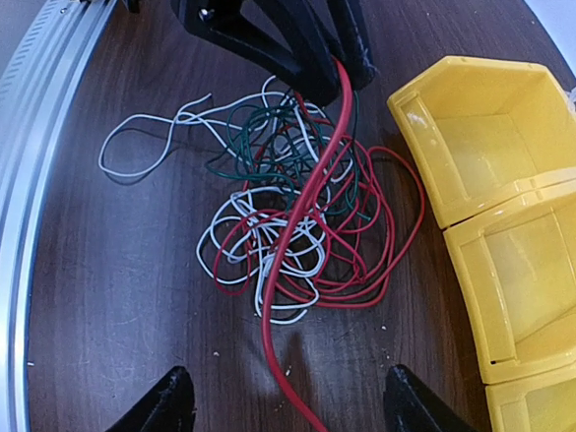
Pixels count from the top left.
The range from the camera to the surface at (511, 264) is 25 cm.
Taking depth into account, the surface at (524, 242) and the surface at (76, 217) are 39 cm apart.
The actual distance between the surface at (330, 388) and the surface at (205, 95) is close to 26 cm.
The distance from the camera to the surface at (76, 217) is 23 cm.
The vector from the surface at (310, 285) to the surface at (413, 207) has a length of 11 cm.
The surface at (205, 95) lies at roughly 28 cm from the camera.
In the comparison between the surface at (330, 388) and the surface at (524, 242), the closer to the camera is the surface at (330, 388).
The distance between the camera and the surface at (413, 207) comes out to 26 cm.
